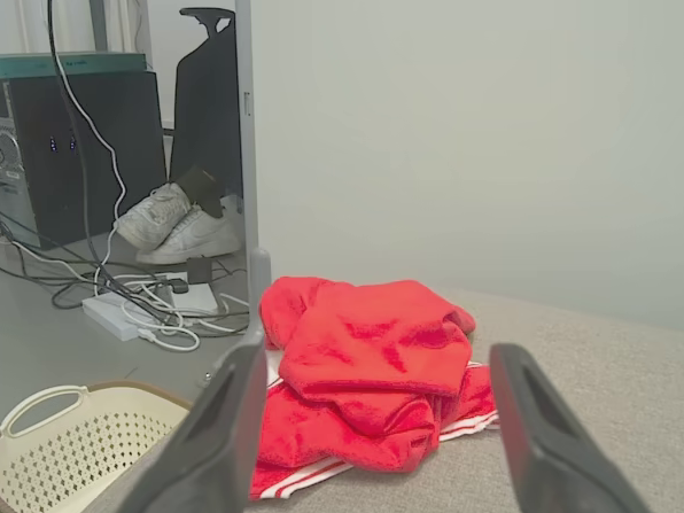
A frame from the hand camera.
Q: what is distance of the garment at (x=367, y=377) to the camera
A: 343 mm
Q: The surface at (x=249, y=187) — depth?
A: 1028 mm
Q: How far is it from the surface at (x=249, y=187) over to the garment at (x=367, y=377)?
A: 733 mm
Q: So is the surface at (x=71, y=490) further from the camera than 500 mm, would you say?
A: Yes
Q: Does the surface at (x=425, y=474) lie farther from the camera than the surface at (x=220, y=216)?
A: No
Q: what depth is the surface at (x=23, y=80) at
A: 1574 mm
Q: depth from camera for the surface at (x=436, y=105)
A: 837 mm
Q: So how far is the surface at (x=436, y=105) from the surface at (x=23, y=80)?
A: 1233 mm
